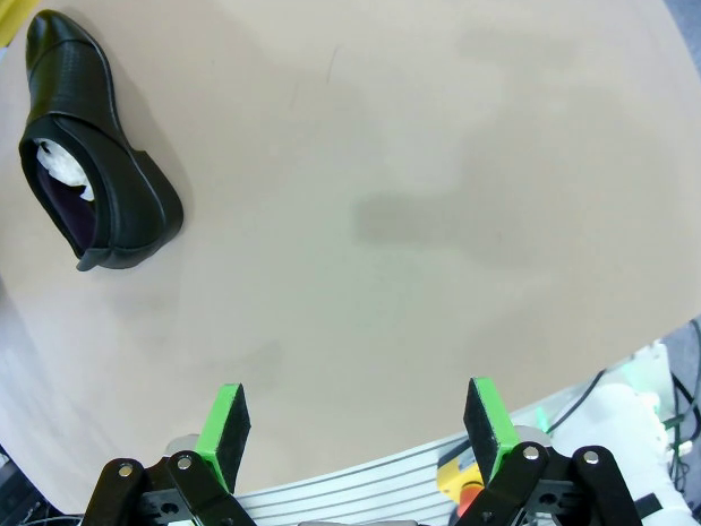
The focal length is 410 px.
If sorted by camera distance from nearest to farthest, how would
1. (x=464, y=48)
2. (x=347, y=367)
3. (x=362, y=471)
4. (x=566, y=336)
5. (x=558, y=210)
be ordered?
1. (x=464, y=48)
2. (x=558, y=210)
3. (x=566, y=336)
4. (x=347, y=367)
5. (x=362, y=471)

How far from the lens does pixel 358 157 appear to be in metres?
0.28

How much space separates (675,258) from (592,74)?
0.16m

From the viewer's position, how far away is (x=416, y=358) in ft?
1.06

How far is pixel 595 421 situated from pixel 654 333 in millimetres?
190

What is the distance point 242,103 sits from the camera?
280 mm

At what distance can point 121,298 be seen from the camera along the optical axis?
36.0 centimetres

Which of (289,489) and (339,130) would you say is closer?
(339,130)

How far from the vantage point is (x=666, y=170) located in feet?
0.77

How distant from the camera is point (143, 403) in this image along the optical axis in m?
0.41

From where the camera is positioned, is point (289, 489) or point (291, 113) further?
point (289, 489)

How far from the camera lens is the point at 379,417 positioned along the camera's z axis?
0.35 m

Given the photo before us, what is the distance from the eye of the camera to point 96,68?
0.872 ft

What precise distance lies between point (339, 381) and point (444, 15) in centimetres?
29.8

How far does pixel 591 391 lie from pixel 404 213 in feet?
1.15

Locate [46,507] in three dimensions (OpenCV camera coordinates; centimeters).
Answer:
(-233.5, 185.4, 209.5)

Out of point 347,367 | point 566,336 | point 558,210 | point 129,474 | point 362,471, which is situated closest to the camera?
point 129,474

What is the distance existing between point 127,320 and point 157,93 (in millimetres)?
222

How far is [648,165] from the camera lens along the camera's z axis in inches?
9.40

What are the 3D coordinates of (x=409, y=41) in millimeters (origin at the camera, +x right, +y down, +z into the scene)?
(39, -149, 246)

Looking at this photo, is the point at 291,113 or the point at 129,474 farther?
the point at 291,113

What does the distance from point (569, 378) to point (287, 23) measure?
0.35 m

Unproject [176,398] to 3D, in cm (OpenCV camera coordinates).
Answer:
(-18.4, 14.2, 39.0)
